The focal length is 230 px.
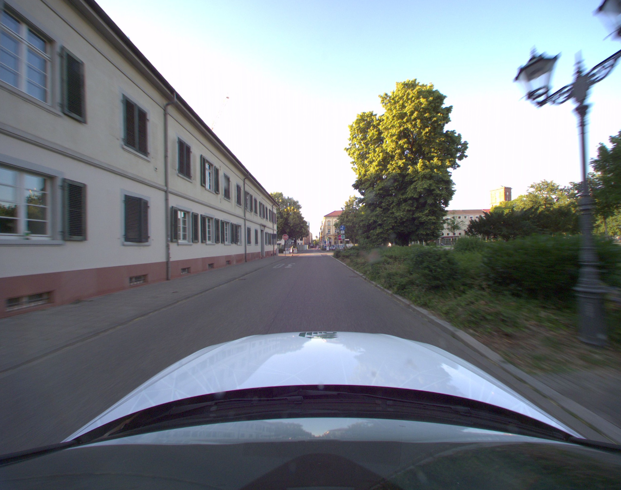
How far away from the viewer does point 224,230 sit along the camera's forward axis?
16.8 meters

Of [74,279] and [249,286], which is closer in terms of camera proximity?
[74,279]

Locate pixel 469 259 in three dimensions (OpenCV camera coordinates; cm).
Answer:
(454, 48, 683)

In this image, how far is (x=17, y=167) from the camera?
5214 mm

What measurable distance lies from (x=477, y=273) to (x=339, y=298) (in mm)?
3542

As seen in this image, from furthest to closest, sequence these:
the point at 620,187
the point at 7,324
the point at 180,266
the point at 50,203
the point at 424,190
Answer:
the point at 424,190, the point at 620,187, the point at 180,266, the point at 50,203, the point at 7,324

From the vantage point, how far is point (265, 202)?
30.9 m

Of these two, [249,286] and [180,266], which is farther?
[180,266]

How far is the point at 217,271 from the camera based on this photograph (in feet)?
47.4

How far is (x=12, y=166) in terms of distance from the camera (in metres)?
5.14

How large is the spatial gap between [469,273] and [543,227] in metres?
31.5

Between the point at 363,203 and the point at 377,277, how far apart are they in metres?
20.1

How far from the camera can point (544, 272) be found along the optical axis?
12.8ft

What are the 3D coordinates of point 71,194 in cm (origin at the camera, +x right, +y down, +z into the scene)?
(-661, -131, 631)

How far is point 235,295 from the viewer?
7.66m

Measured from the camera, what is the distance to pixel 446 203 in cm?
2448

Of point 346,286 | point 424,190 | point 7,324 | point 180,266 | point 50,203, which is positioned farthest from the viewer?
point 424,190

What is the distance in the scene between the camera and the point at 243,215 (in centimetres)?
2146

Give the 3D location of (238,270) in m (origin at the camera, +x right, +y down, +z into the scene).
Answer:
(-5.00, 1.74, 15.30)

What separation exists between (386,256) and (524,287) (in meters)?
10.5

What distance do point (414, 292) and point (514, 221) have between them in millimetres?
29643

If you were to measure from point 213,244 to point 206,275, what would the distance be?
3173mm
